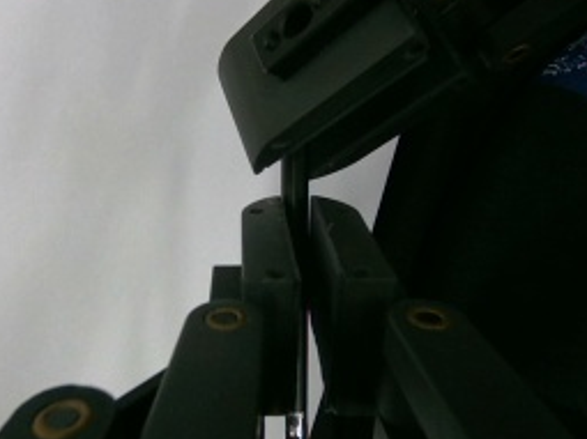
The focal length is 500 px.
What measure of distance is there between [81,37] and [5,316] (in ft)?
0.321

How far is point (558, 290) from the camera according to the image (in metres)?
0.205

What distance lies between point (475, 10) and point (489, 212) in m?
0.129

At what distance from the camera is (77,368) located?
167mm

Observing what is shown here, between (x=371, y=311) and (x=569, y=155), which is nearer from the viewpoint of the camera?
(x=371, y=311)

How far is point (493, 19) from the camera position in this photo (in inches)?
4.11

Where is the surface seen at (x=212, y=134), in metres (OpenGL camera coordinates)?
(-0.029, 0.030, -0.174)

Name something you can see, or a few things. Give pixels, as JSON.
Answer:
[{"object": "thin black rod", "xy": [293, 171]}]

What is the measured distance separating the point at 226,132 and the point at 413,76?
8.5 centimetres

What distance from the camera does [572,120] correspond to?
8.13 inches

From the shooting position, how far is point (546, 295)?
0.206 metres

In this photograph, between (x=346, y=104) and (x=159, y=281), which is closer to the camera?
(x=346, y=104)

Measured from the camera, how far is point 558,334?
0.203 meters

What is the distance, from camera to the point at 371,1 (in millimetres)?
92

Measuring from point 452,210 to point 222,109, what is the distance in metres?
0.107

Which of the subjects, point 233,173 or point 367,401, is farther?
point 233,173

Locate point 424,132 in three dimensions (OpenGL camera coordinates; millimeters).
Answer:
(51, 35, -201)

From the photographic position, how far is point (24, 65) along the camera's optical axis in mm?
159
